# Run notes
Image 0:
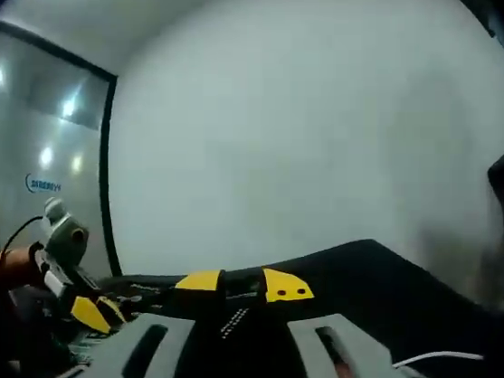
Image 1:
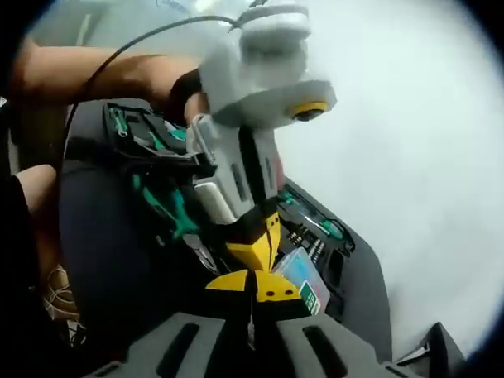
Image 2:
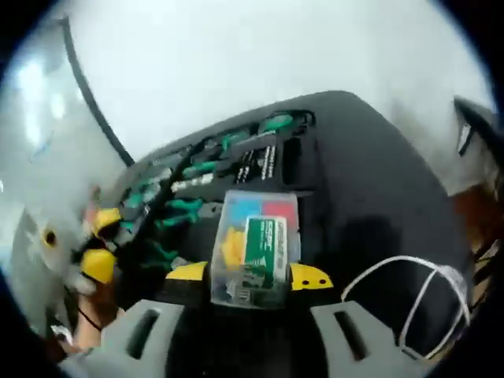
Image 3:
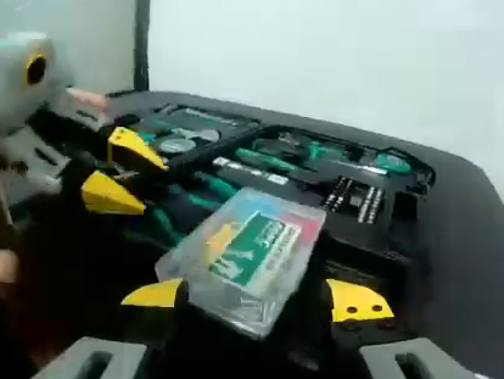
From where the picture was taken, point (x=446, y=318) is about 127 millimetres away.
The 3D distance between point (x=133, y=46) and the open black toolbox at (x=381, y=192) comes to 1138 millimetres.
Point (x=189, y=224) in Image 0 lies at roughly 738 millimetres from the camera.
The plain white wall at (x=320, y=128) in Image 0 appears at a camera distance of 590 millimetres.
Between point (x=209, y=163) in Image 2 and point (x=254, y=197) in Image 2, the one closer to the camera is point (x=254, y=197) in Image 2.
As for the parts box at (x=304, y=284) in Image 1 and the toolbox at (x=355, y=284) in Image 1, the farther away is the toolbox.
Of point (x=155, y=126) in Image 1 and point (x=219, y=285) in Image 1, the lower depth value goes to point (x=219, y=285) in Image 1.
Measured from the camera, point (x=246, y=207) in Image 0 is 660 millimetres away.
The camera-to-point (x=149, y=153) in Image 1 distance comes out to 219 millimetres.
